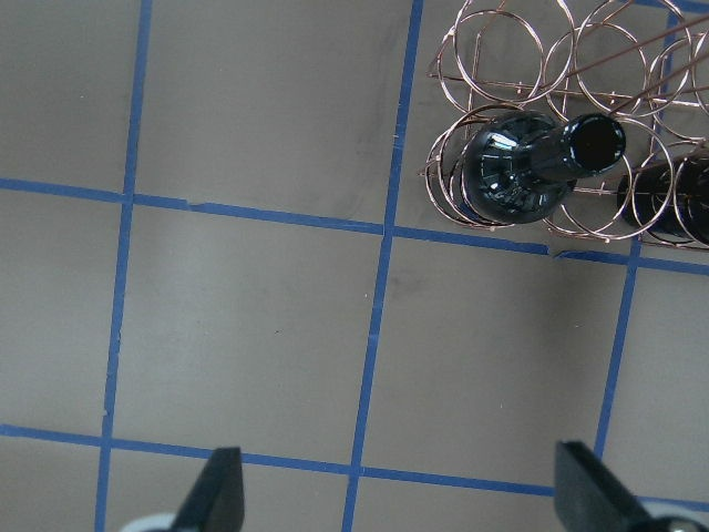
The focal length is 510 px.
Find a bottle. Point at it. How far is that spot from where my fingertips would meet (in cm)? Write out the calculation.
Where the fingertips would meet: at (395, 455), depth ≈ 16.0 cm
Bottle: at (521, 165), depth ≈ 29.1 cm
Forward = object depth - fingertip depth = 29.1 - 16.0 = 13.1 cm
Right of the fingertips ≈ 8.0 cm
Down from the fingertips ≈ -11.5 cm
Straight-line distance = sqrt(forward^2 + right^2 + down^2) = sqrt(13.1^2 + 8.0^2 + (-11.5)^2) = 19.2 cm
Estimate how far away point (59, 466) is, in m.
0.502
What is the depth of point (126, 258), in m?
0.483
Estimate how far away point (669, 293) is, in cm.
49.5
